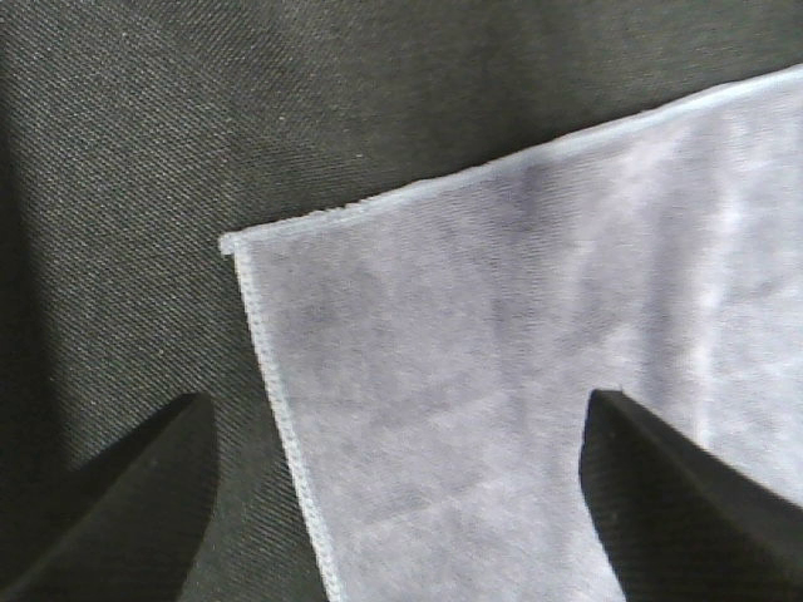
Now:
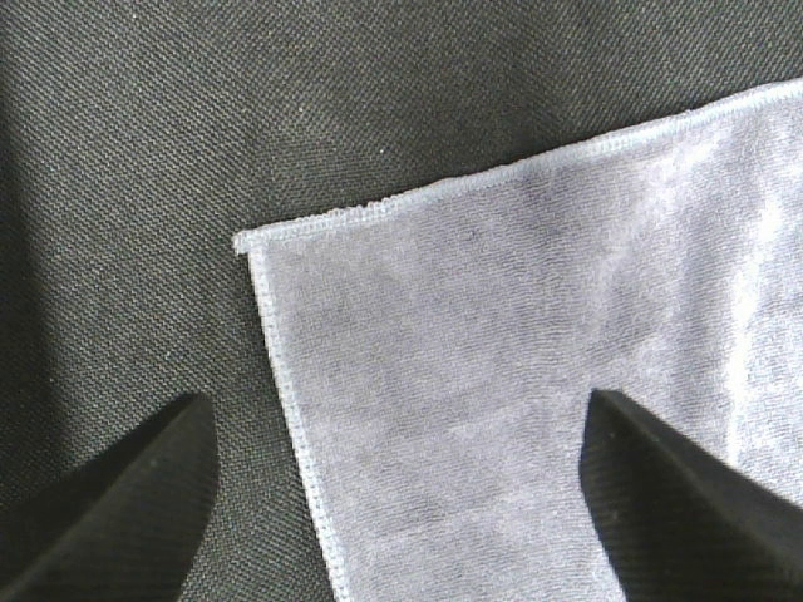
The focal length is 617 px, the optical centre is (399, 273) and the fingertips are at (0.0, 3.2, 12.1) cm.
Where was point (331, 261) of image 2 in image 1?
[314, 260]
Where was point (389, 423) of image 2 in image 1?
[373, 415]
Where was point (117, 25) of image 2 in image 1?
[108, 43]
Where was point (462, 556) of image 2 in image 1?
[447, 542]
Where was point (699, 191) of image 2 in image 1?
[660, 187]
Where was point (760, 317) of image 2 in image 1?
[724, 306]
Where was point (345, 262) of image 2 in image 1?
[327, 262]
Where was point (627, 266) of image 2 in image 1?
[596, 260]
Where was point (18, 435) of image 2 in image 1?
[19, 432]
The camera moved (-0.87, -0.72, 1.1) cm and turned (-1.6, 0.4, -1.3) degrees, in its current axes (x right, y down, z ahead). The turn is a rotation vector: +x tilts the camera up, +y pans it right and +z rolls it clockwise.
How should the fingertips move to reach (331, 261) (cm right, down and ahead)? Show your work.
Same point in image 1: (314, 260)
Lens distortion: small
Corrected for the turn = (314, 260) rotated by (1.6, -0.4, 1.3) degrees = (310, 241)
Parallax in x = 310 - 331 = -21 px
Pixels from centre = 310 - 399 = -89 px
Depth = (focal length * move right - pixels from centre * move ahead) / parallax = (617 * (-0.87) - (-89) * 1.1) / (-21) = (-536.79 - (-97.9)) / (-21) = -438.89 / (-21) = 20.9 cm
Right of the camera = (x - centre x) * depth / focal length = (331 - 399) * 20.9 / 617 = -2.3 cm
Down from the camera = (y - centre y) * depth / focal length = (261 - 273) * 20.9 / 617 = -0.4 cm
Offset = (right, down, depth) - fingertips = (-2.3, -0.4, 20.9) - (0.0, 3.2, 12.1) = (-2.3, -3.6, 8.8) cm
Would closing now pinch that exact spot? no
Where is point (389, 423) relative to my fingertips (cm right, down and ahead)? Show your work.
Same point in image 1: (373, 415)
Lens distortion: small
Corrected for the turn = (373, 415) rotated by (1.6, -0.4, 1.3) degrees = (366, 396)
Parallax in y = 396 - 423 = -27 px
Pixels from centre = 396 - 273 = 123 px
Depth = (focal length * move down - pixels from centre * move ahead) / parallax = (617 * (-0.72) - 123 * 1.1) / (-27) = (-444.24 - 135.3) / (-27) = -579.54 / (-27) = 21.5 cm
Right of the camera = (x - centre x) * depth / focal length = (389 - 399) * 21.5 / 617 = -0.3 cm
Down from the camera = (y - centre y) * depth / focal length = (423 - 273) * 21.5 / 617 = 5.2 cm
Offset = (right, down, depth) - fingertips = (-0.3, 5.2, 21.5) - (0.0, 3.2, 12.1) = (-0.3, 2.0, 9.4) cm
Would closing now pinch that exact spot? no
